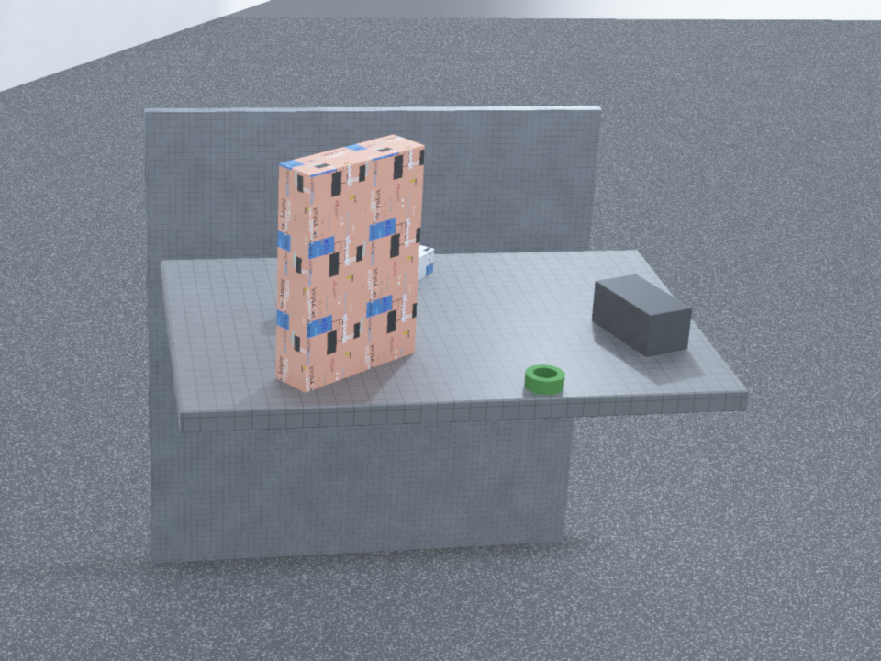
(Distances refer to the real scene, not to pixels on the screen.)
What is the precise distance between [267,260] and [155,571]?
76.2cm

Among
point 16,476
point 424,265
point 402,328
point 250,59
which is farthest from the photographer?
point 250,59

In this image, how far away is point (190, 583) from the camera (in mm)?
3144

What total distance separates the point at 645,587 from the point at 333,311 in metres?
1.174

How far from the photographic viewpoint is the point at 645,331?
241.8 centimetres

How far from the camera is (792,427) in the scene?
12.583 ft

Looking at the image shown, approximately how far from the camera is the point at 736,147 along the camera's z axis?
5.658 metres

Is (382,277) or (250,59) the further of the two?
(250,59)

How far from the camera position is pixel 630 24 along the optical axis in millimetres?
7083

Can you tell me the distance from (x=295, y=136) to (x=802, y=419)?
1.475m

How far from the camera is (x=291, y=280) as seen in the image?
7.327ft

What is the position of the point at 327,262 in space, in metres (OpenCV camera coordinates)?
(-0.140, -0.085, 2.225)

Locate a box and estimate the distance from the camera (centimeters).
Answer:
(348,260), 225.2 centimeters

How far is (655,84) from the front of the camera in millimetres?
6284

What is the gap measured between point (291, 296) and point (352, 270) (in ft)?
0.280

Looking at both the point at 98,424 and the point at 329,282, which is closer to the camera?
the point at 329,282

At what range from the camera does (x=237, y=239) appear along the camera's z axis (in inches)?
117.48

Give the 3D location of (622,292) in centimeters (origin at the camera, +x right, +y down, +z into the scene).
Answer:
(25.0, -5.2, 247.3)
